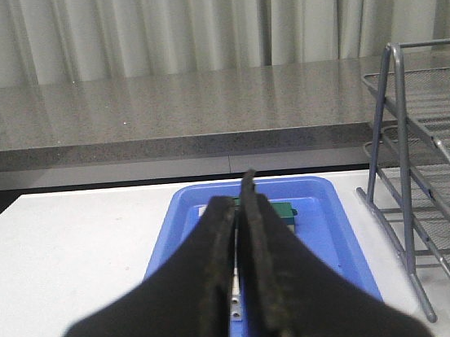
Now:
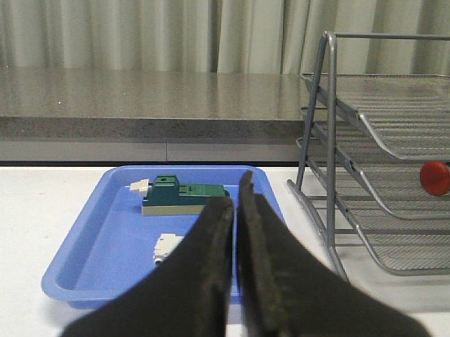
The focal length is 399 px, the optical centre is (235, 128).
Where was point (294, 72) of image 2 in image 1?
[353, 54]
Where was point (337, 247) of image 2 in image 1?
[417, 272]
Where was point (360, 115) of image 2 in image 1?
[437, 142]
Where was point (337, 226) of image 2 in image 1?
[416, 248]
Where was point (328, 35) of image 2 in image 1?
[391, 47]
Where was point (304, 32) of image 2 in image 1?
[361, 12]
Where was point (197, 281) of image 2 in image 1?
on the gripper
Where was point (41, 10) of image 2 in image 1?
[98, 24]
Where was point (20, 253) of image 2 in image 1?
[106, 288]
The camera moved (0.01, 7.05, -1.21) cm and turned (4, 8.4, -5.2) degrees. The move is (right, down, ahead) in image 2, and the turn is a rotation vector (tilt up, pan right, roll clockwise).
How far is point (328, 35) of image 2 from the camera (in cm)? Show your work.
Same point in image 1: (391, 47)
Lens distortion: small
With the camera's turn undone = (391, 47) rotated by (-4, -8.4, 5.2) degrees = (331, 90)
Parallax in y = 90 - 35 = 55 px
Pixels from centre = 90 - 128 = -38 px
Depth = (focal length * move down - pixels from centre * move ahead) / parallax = (399 * 7.05 - (-38) * (-1.21)) / 55 = (2812.95 - 45.98) / 55 = 2766.97 / 55 = 50.3 cm
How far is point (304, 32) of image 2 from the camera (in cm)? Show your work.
Same point in image 1: (361, 12)
Lens distortion: small
With the camera's turn undone = (361, 12) rotated by (-4, -8.4, 5.2) degrees = (306, 54)
Parallax in y = 54 - 32 = 22 px
Pixels from centre = 54 - 128 = -74 px
Depth = (focal length * move down - pixels from centre * move ahead) / parallax = (399 * 7.05 - (-74) * (-1.21)) / 22 = (2812.95 - 89.54) / 22 = 2723.41 / 22 = 123.8 cm
